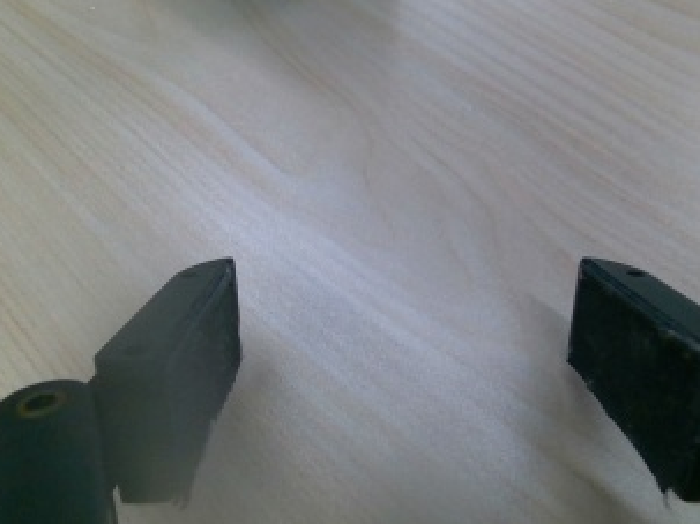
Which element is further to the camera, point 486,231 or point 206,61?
point 206,61

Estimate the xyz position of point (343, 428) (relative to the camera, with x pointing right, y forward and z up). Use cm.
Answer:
(-0.1, 10.5, -3.5)

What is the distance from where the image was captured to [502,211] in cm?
12.6

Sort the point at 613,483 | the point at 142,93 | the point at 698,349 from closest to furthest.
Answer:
the point at 698,349 → the point at 613,483 → the point at 142,93

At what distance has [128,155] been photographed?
5.50 inches

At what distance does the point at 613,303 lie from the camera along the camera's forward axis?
0.079m

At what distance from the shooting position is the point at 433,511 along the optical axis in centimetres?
9.8

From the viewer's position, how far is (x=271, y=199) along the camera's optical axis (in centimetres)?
13.1

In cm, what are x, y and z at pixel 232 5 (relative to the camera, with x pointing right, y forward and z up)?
(-3.9, 16.4, 8.4)

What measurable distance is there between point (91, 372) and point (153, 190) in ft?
0.160

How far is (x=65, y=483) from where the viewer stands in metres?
0.051

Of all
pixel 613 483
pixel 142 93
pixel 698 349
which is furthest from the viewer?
pixel 142 93

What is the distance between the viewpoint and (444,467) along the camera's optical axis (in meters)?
0.101

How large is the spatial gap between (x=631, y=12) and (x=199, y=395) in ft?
0.548

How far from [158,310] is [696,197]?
128mm

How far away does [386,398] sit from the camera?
10.7 centimetres

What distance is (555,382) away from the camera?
0.350ft

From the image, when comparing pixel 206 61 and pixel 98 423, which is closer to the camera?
pixel 98 423

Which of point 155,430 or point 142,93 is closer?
point 155,430

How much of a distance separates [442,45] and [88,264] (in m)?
0.117

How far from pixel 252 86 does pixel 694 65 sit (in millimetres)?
129

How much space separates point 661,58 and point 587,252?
72 millimetres

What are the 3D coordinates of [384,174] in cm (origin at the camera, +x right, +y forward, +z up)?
(0.9, 13.2, 2.3)
